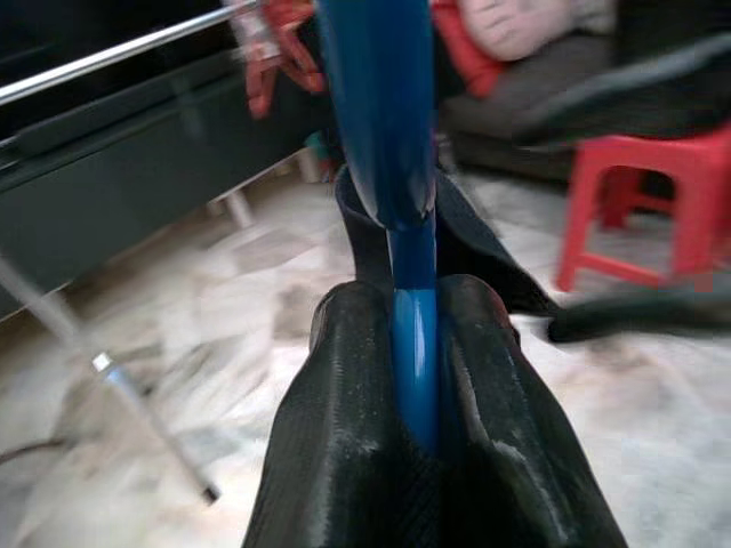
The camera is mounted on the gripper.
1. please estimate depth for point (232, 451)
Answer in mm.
Looks like 1063 mm.
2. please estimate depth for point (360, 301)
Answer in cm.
Maybe 8.3 cm.
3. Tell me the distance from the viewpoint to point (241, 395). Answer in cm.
119.0 cm from the camera.
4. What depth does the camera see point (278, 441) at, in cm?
That's 6.1 cm.
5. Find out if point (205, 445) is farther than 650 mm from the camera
yes
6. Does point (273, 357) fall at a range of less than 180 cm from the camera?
yes
